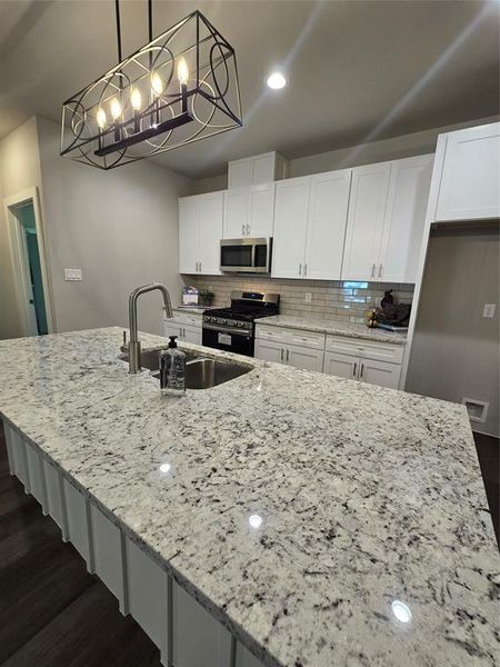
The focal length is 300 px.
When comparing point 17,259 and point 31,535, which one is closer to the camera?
point 31,535

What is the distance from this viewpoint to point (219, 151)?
329cm

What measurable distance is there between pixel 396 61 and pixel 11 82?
109 inches

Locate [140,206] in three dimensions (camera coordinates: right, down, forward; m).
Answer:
(-1.35, -1.57, 3.63)

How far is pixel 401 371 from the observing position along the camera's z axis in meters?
2.41

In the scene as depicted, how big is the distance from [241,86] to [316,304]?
6.84 ft

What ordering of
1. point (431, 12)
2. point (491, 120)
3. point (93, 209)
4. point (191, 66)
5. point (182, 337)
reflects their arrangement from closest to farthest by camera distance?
1. point (431, 12)
2. point (191, 66)
3. point (491, 120)
4. point (93, 209)
5. point (182, 337)

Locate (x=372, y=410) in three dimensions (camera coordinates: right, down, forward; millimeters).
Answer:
(438, 275, 1052)

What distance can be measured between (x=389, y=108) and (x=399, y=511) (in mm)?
2919

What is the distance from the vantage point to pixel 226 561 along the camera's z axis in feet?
1.58

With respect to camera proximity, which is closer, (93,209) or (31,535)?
(31,535)

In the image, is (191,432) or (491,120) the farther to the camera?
(491,120)

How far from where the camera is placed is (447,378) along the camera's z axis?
2859mm

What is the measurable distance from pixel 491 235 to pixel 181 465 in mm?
3092

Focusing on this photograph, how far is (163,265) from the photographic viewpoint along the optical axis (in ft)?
13.3

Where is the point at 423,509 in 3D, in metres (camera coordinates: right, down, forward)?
(0.36, 0.36, 0.61)

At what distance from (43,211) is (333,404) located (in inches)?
124

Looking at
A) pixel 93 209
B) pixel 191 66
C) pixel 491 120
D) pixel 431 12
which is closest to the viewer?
pixel 431 12

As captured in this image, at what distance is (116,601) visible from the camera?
1.27m

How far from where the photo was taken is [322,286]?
3.33 metres

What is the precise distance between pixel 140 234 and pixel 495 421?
4.24 m

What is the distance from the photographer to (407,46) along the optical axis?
1.75 m

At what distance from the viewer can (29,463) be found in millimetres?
1433
